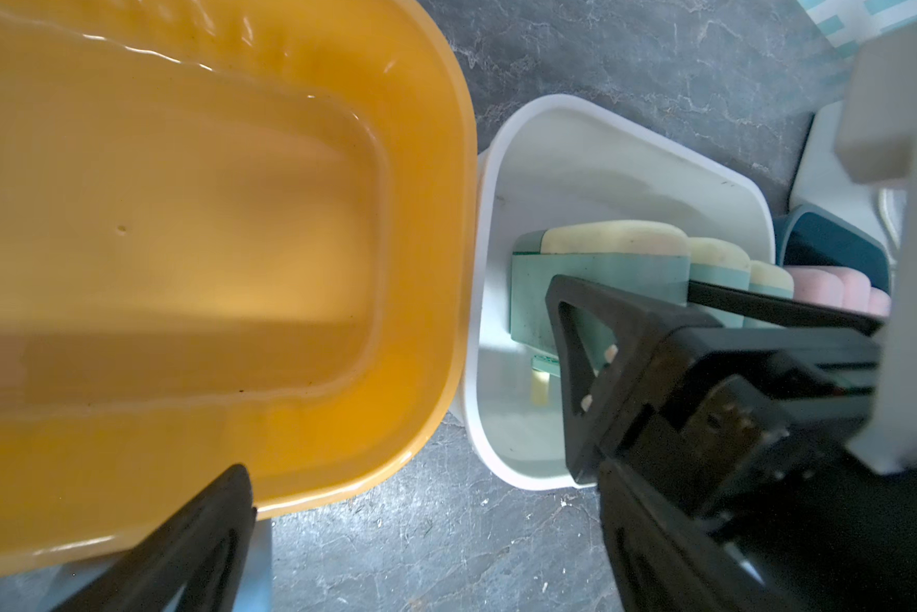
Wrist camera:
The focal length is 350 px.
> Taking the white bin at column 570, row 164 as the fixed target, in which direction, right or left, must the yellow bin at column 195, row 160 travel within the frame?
Right.
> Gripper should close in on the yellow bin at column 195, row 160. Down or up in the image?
Up.
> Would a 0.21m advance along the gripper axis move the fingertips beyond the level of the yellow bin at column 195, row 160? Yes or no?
Yes.
